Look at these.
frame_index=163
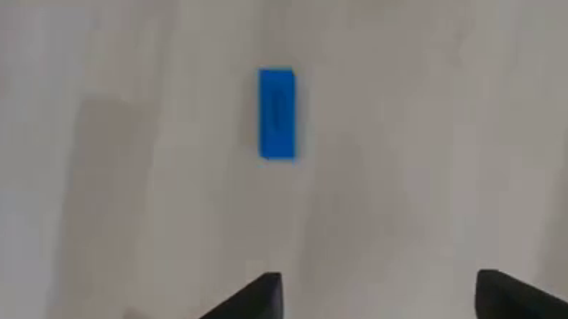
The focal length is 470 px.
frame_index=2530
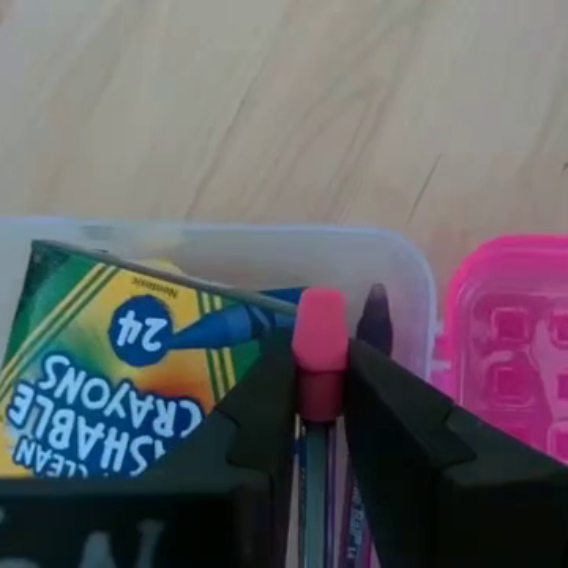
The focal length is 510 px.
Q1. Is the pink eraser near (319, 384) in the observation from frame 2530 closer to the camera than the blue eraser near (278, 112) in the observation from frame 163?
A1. Yep

